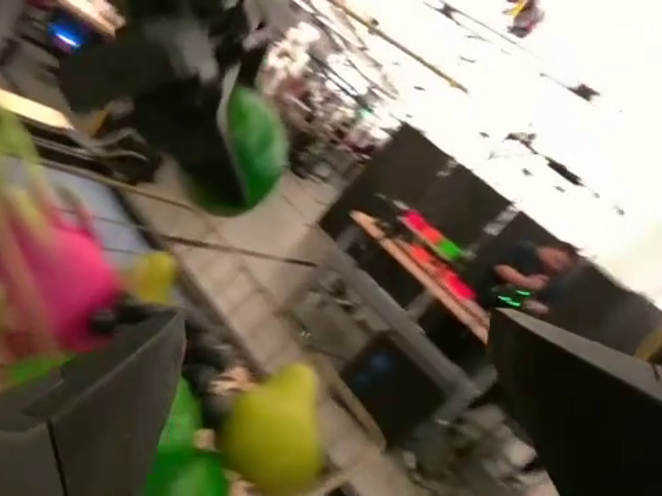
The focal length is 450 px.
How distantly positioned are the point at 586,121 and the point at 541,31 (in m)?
0.752

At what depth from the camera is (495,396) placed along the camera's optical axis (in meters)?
2.824

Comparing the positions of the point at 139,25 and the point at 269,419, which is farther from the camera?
the point at 269,419

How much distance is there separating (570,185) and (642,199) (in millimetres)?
401

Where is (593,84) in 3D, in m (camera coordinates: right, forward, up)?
(1.736, 3.117, 1.086)

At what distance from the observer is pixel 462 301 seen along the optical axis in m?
2.380

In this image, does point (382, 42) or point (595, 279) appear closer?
point (595, 279)

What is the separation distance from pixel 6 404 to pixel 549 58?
3.816 metres

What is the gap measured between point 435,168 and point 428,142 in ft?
0.712

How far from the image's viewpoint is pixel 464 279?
2616 millimetres

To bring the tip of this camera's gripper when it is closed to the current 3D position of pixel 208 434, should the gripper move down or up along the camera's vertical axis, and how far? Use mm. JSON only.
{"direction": "down", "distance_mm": 102}

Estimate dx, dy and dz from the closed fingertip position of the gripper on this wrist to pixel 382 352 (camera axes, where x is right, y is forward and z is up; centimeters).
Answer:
(27.3, 234.3, -54.6)

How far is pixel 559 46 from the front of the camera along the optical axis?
3.265 m

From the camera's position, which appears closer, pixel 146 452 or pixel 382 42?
pixel 146 452

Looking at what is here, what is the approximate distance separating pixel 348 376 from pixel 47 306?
234.1 cm

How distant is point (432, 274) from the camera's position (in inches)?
93.95

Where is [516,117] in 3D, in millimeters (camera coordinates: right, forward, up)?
(1342, 3379, 950)

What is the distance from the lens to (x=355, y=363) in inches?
97.92

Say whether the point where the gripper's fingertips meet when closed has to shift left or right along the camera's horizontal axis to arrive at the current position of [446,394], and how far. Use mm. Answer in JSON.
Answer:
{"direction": "right", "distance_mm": 583}

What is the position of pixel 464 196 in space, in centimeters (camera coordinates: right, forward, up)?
(101.9, 356.1, 40.0)

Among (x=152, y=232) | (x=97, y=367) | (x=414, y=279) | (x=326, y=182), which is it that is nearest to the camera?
(x=97, y=367)

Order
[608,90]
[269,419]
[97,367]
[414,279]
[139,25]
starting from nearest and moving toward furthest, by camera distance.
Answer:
[97,367] → [139,25] → [269,419] → [414,279] → [608,90]

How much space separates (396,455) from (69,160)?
2.248m

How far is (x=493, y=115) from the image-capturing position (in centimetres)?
345.0

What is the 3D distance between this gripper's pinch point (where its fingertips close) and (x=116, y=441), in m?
0.055

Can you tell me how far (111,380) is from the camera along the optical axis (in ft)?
0.226

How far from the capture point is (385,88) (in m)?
3.997
